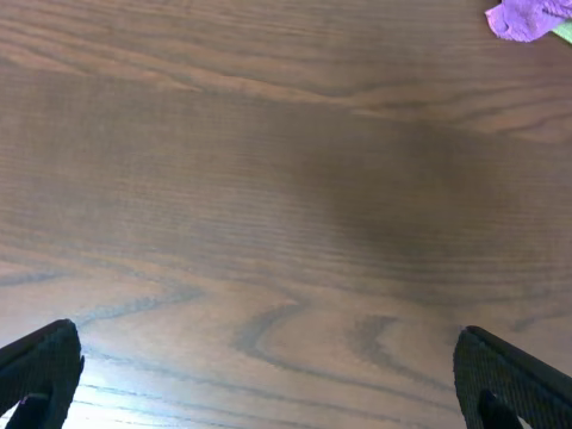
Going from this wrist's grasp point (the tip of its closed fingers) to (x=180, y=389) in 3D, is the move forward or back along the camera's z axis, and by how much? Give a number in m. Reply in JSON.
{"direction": "forward", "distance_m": 0.192}

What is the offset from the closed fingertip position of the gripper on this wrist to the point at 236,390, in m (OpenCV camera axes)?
(-0.032, 0.099, 0.196)

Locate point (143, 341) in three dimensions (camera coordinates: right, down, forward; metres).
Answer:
(-0.110, 0.098, 0.292)

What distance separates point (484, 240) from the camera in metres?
0.345

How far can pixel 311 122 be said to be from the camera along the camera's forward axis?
35.3 centimetres

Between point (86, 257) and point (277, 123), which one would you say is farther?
point (277, 123)

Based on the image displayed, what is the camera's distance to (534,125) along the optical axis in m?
0.380

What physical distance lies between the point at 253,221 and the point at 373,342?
137 mm

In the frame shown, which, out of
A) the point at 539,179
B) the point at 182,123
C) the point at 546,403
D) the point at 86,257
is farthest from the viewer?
the point at 539,179

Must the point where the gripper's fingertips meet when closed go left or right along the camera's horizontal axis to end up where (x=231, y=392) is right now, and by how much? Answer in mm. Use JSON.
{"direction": "left", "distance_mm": 35}

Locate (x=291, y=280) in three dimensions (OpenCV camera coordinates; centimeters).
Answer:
(0.4, 5.4, 31.6)

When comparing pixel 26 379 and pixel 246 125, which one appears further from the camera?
pixel 246 125

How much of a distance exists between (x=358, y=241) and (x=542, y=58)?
276 mm

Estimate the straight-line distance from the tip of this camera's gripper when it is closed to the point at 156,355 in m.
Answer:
0.229

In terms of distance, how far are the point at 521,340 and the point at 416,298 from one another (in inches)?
3.63

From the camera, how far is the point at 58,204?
0.309m

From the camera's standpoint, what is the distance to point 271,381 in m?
0.295

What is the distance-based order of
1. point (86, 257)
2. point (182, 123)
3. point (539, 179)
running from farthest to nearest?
point (539, 179)
point (182, 123)
point (86, 257)

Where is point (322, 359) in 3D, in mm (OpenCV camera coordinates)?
(28, 113, 304)

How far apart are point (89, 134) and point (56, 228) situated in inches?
3.39

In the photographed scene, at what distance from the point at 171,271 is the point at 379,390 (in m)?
0.188

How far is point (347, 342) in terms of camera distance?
30.9 centimetres

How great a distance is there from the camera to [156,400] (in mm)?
283

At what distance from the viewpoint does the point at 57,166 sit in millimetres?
316

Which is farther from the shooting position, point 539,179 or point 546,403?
point 539,179

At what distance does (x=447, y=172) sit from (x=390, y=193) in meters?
0.059

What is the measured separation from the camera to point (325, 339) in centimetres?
30.8
